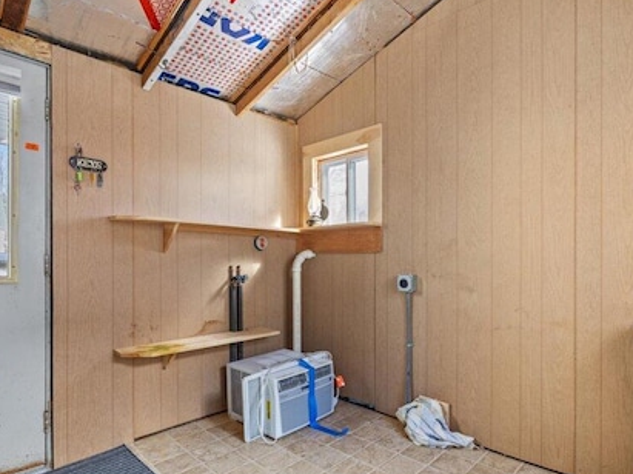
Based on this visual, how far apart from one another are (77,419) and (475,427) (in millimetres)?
2314

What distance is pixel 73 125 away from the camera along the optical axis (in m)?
2.45

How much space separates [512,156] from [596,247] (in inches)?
26.5

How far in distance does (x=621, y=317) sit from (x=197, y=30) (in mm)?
2764

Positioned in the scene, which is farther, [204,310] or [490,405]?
[204,310]

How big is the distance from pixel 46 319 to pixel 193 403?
1.07 meters

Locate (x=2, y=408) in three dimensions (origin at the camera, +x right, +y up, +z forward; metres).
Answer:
(-1.59, -0.89, 2.21)

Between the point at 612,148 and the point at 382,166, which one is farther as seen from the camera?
the point at 382,166

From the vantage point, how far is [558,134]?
6.44 feet

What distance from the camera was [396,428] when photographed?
2503 mm

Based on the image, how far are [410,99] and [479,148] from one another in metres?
0.65

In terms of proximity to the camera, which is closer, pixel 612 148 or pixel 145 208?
pixel 612 148

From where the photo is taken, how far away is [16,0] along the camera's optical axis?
2.14 meters

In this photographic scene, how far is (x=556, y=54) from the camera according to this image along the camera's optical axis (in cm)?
199

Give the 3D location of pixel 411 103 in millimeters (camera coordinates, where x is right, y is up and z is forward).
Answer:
(667, 896, 2654)

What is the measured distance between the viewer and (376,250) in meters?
2.82

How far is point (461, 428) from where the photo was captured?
2.28 m

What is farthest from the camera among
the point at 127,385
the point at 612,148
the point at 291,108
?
the point at 291,108

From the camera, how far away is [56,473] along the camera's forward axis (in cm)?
225

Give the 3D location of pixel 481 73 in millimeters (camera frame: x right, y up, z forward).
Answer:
(1000, 976, 2298)

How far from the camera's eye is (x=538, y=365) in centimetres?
198

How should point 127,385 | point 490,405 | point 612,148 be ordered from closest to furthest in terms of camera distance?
point 612,148
point 490,405
point 127,385

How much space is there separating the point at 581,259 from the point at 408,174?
1.20m
